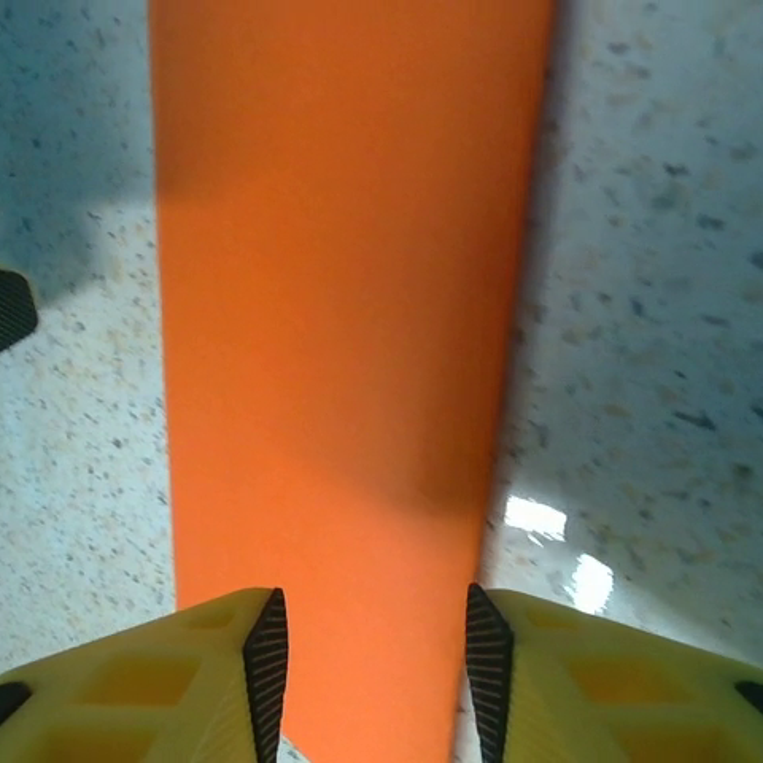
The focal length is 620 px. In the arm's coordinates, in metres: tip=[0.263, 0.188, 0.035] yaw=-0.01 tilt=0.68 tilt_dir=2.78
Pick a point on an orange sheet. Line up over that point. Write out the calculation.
Orange sheet: pixel (345, 142)
Going straight down, the gripper lands at: (470, 544)
Gap right in the image ≈ -0.026 m
Gap up in the image ≈ 0.073 m
Image right, in the arm's axes = (cos(yaw), sin(yaw)) = (cos(-0.01), sin(-0.01)) = (1.000, -0.010)
Image up, in the arm's axes = (-sin(yaw), cos(yaw)) = (0.010, 1.000)
Move = gap right × image right + gap up × image up = -0.026 × (1.000, -0.010) + 0.073 × (0.010, 1.000) = (-0.025, 0.073) m
Target = tip + move = (0.263, 0.188) + (-0.025, 0.073) = (0.238, 0.261) m
Distance to move = √((-0.025)² + 0.073²) = 0.077 m
Lined up to begin with (within 0.02 m)? 0.077 ≥ 0.02, so no
